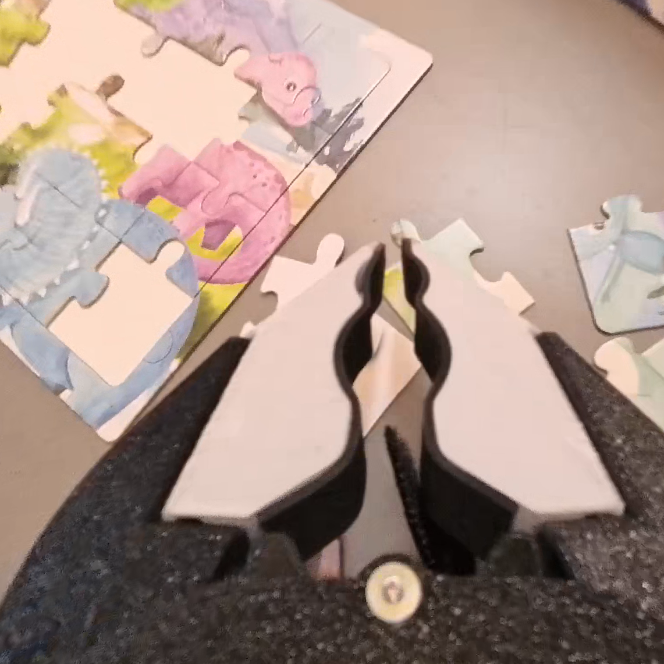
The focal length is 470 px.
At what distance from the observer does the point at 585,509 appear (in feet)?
0.202

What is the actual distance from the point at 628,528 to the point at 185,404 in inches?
2.75

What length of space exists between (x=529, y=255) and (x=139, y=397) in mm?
165

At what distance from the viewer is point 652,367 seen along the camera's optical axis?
15.7 cm

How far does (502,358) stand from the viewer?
0.085 metres

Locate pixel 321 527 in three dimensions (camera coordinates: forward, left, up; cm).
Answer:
(7.5, 0.1, -3.0)

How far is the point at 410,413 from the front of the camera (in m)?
0.175

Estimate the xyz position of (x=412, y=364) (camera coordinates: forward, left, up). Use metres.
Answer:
(0.178, -0.032, -0.012)

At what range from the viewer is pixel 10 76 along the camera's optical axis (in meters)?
0.259

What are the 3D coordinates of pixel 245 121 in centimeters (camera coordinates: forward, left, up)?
(22.1, 3.9, 9.9)

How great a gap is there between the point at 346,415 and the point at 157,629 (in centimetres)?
3.6

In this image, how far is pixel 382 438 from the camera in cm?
17.6

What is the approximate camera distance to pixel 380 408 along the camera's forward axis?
0.178m

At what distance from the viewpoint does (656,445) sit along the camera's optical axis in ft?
0.221

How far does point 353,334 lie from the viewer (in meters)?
0.099
